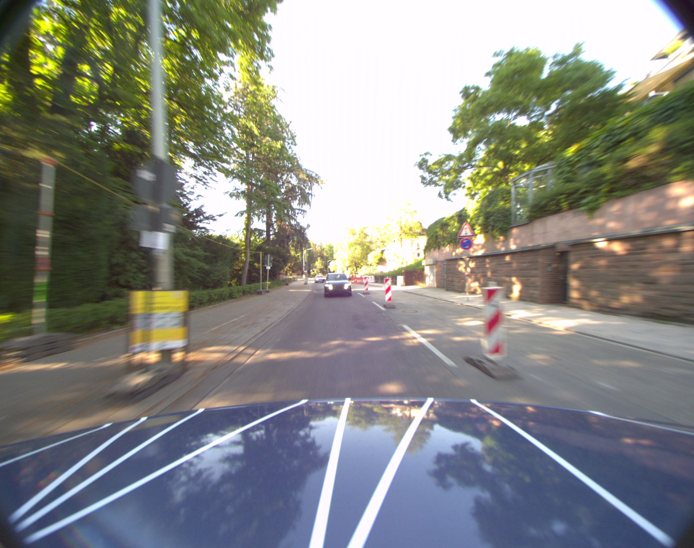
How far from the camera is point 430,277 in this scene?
23797 millimetres

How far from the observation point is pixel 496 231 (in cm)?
1287

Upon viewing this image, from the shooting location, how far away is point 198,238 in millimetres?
15266

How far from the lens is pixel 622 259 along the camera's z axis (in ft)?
22.8

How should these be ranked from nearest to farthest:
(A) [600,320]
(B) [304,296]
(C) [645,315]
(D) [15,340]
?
(D) [15,340] < (C) [645,315] < (A) [600,320] < (B) [304,296]

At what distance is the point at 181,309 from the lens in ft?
11.9

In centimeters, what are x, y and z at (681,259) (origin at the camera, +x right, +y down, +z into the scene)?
(787, -40, 576)

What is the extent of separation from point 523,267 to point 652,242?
4419 mm

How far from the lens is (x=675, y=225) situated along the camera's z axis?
628cm

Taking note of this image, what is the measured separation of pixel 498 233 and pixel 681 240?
7.05 m

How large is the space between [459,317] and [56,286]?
11.1 metres

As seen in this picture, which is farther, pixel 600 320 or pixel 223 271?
pixel 223 271

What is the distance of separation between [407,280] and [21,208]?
2491 centimetres

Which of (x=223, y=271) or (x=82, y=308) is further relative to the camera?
(x=223, y=271)

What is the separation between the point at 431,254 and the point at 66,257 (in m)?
23.0

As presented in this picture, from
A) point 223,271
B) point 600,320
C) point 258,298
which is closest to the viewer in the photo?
point 600,320

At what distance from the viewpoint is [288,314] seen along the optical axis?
10082 mm

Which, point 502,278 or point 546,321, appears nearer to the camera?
point 546,321

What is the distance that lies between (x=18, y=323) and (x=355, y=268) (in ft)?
197

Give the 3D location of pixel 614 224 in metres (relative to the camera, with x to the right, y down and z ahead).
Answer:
(8.38, -1.65, 7.67)

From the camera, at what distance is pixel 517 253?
35.7 ft

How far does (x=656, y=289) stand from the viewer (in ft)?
20.4

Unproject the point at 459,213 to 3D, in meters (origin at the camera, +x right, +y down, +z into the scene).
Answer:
(7.94, -4.50, 17.42)
